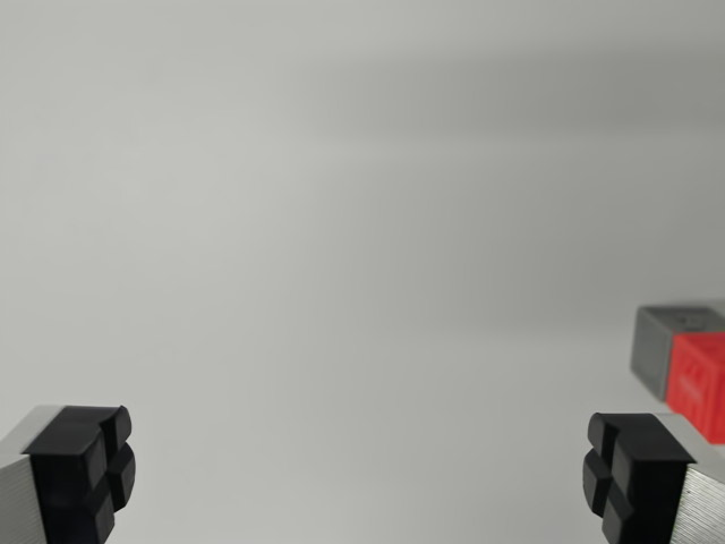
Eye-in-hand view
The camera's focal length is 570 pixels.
For this photo, is point (x=16, y=108) or point (x=284, y=492) closer to the camera?

point (x=16, y=108)

For this photo, is point (x=676, y=431) or point (x=589, y=307) closer to the camera?

point (x=676, y=431)

Next, the distance between point (x=581, y=279) and point (x=676, y=431). Roughly is fine.

359 millimeters

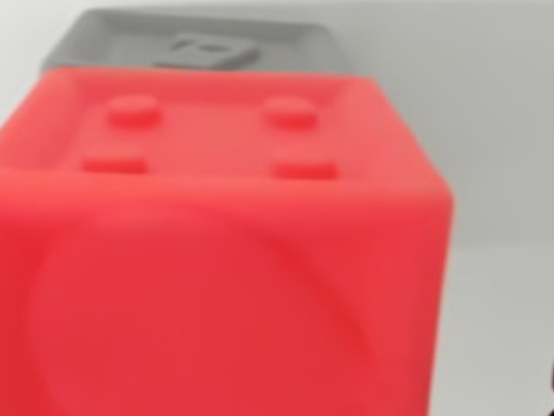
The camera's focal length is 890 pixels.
For this photo, is point (x=272, y=13) or point (x=290, y=176) closer to the camera?

point (x=290, y=176)

For this photo, is point (x=207, y=220) or point (x=230, y=137) closer to the camera?

point (x=207, y=220)

Next, the distance between point (x=272, y=13) and point (x=230, y=376). Roughly is fine.

110 millimeters

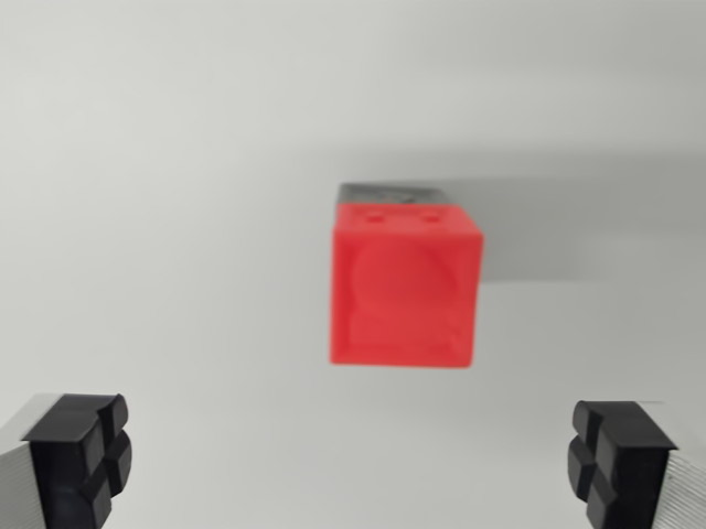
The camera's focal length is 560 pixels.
For this photo, is point (x=203, y=206) or point (x=427, y=294) closer to the camera?

point (x=427, y=294)

For this photo, is point (x=96, y=79) or point (x=464, y=432) closer to the camera?

point (x=96, y=79)

Next, the distance between point (x=587, y=367) and point (x=210, y=71). Roughly is fine.

264 millimeters

